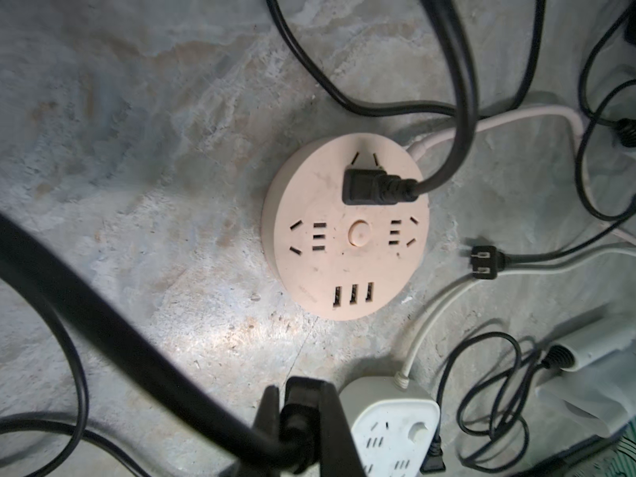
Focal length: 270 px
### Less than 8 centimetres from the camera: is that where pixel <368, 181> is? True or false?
false

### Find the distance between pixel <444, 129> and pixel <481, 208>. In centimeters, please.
8.0 centimetres

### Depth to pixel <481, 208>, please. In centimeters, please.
24.7 centimetres

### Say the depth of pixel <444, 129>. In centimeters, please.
21.0 centimetres

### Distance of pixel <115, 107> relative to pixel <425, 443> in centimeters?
32.7 centimetres

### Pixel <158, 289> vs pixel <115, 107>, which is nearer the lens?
pixel <115, 107>

